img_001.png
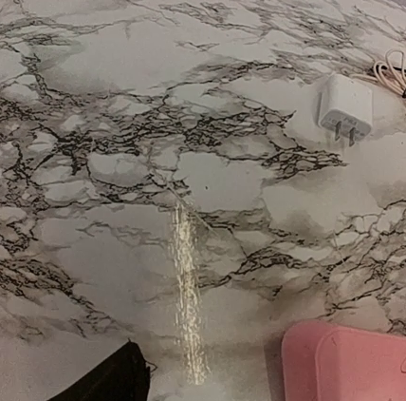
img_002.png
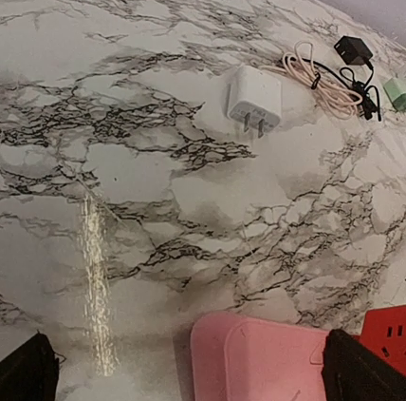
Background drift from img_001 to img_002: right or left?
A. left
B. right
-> A.
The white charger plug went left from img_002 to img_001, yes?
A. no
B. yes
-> A.
